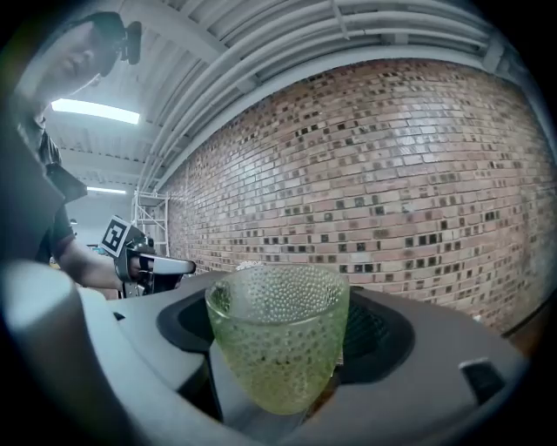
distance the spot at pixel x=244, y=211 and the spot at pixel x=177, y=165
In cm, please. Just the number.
206.8
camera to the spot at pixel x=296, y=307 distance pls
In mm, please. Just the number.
103
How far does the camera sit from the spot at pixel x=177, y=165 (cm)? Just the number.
195.5
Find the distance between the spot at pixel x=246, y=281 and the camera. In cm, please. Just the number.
10.1
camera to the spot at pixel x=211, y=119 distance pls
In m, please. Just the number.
1.480
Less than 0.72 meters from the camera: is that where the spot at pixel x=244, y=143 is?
no
